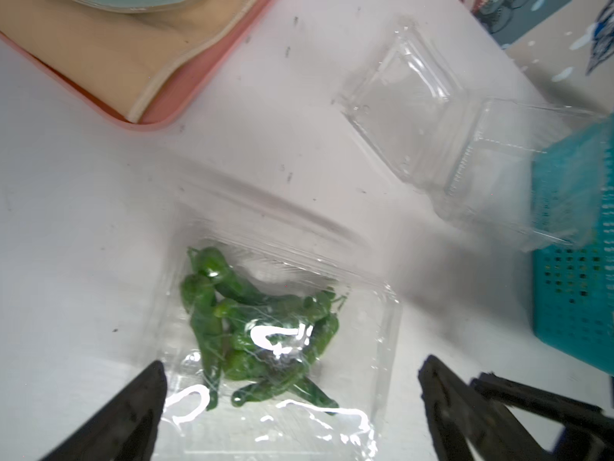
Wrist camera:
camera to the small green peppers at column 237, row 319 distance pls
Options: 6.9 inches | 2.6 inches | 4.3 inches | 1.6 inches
6.9 inches
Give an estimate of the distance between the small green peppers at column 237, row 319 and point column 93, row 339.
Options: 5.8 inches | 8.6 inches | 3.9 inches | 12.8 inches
3.9 inches
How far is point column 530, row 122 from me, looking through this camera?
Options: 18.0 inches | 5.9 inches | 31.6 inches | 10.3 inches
18.0 inches
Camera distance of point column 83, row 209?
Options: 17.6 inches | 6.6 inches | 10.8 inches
6.6 inches
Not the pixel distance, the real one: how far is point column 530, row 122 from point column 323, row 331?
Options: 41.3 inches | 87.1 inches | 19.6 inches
19.6 inches
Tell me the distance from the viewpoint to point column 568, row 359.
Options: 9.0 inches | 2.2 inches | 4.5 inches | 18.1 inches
18.1 inches
